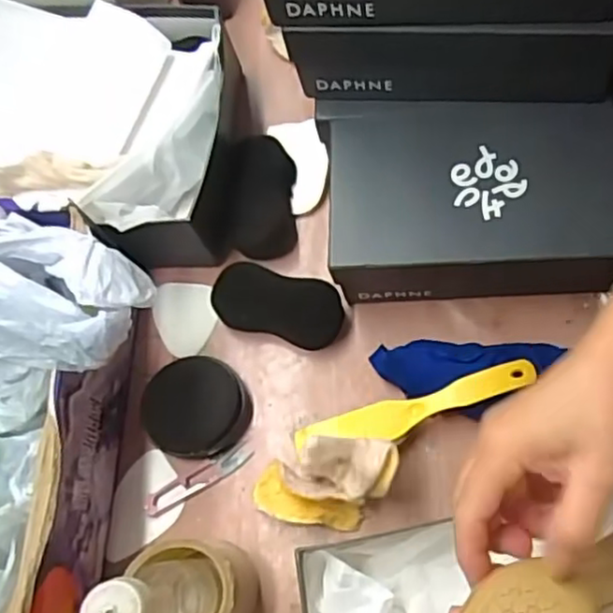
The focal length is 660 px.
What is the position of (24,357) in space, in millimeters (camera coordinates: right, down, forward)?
(-199, 38, 546)

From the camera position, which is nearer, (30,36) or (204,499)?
(204,499)

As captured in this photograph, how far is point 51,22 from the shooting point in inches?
29.42

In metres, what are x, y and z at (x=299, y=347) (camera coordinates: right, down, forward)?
(0.000, 0.042, 0.682)

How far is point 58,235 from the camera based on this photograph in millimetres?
547

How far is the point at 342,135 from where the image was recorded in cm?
64.5

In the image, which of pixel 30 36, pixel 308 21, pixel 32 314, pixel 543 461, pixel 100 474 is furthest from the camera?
pixel 30 36

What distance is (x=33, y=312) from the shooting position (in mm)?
512

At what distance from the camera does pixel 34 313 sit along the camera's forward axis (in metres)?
0.513

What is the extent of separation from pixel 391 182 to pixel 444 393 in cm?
20.3

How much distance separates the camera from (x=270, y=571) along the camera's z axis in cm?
60.3

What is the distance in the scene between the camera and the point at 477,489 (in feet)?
1.031

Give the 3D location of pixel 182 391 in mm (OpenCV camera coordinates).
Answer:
(-108, 81, 662)

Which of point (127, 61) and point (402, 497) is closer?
point (402, 497)

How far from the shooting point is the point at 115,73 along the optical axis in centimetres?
76.8

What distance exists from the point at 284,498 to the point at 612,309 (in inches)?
14.78

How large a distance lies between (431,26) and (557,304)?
0.954 ft

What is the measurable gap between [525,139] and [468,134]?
0.055 meters

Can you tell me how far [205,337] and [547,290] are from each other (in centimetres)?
34.8

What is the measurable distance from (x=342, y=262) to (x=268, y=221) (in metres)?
0.147

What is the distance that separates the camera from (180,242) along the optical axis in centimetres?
70.8

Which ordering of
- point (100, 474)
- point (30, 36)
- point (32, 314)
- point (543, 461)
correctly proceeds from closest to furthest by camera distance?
point (543, 461) < point (32, 314) < point (100, 474) < point (30, 36)

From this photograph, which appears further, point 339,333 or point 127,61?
point 127,61
